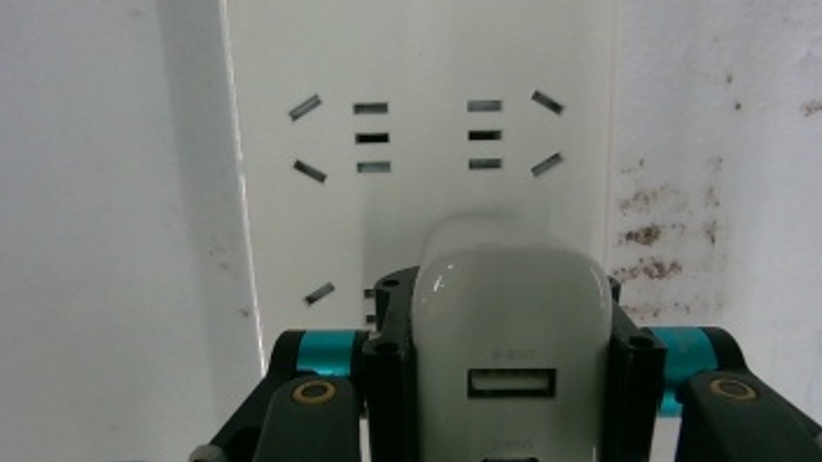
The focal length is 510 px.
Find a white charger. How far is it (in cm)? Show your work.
Pixel: (512, 295)
Opposite edges: (419, 385), (603, 385)
Span in pixels = 603 - 419 = 184 px
Physical span ≈ 3.0 cm
Depth = focal length · physical span / span in pixels = 510 · 3.0 / 184 = 8.3 cm
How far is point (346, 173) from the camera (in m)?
0.115
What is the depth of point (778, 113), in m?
0.146
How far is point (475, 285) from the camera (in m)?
0.078
